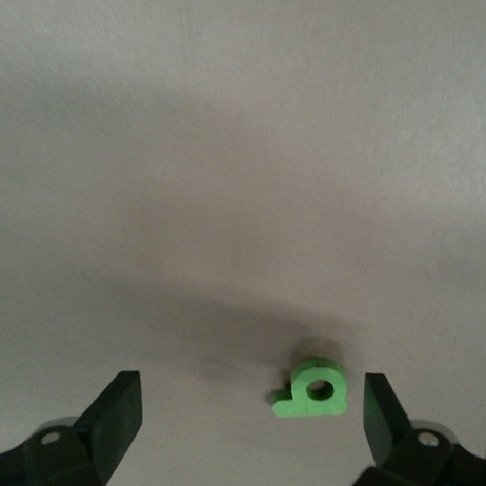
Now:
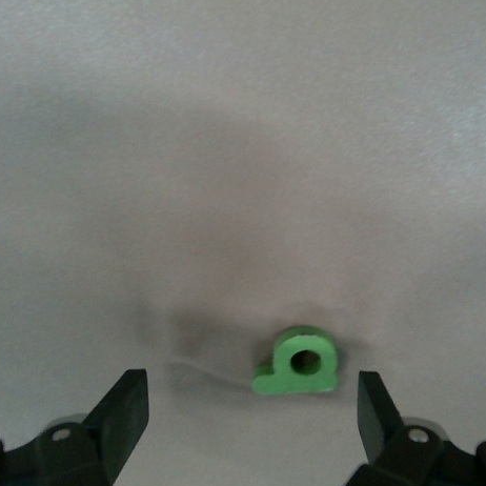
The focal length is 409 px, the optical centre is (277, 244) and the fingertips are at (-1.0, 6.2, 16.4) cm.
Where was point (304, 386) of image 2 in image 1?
[318, 410]
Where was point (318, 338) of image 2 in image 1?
[330, 369]
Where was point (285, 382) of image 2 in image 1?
[301, 406]
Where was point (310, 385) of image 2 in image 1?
[323, 409]
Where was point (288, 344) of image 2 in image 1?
[304, 375]
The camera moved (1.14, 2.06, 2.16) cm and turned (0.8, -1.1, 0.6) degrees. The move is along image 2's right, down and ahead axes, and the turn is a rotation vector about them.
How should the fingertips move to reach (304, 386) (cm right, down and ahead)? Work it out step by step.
Match in image 1: (318, 410)
Lens distortion: small
Without the rotation = (318, 410) rotated by (-0.8, 1.1, -0.6) degrees = (328, 417)
Disparity in y = 417 - 386 = 31 px
Pixels from centre = 417 - 244 = 173 px
Depth = (focal length * move down - pixels from centre * move ahead) / disparity = (409 * 2.06 - 173 * 2.16) / 31 = (842.54 - 373.68) / 31 = 468.86 / 31 = 15.1 cm
Right of the camera = (x - centre x) * depth / focal length = (304 - 277) * 15.1 / 409 = 1.0 cm
Down from the camera = (y - centre y) * depth / focal length = (386 - 244) * 15.1 / 409 = 5.2 cm
From the fingertips = (right, down, depth) - fingertips = (1.0, 5.2, 15.1) - (-1.0, 6.2, 16.4) = (2.0, -1.0, -1.3) cm
Would closing now pinch that exact spot? maybe
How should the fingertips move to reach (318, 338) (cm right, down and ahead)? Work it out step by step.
Match in image 1: (330, 369)
Lens distortion: small
Without the rotation = (330, 369) rotated by (-0.8, 1.1, -0.6) degrees = (340, 375)
Disparity in y = 375 - 338 = 37 px
Pixels from centre = 375 - 244 = 131 px
Depth = (focal length * move down - pixels from centre * move ahead) / disparity = (409 * 2.06 - 131 * 2.16) / 37 = (842.54 - 282.96) / 37 = 559.58 / 37 = 15.1 cm
Right of the camera = (x - centre x) * depth / focal length = (318 - 277) * 15.1 / 409 = 1.5 cm
Down from the camera = (y - centre y) * depth / focal length = (338 - 244) * 15.1 / 409 = 3.5 cm
From the fingertips = (right, down, depth) - fingertips = (1.5, 3.5, 15.1) - (-1.0, 6.2, 16.4) = (2.5, -2.7, -1.3) cm
Would closing now pinch that exact spot? no
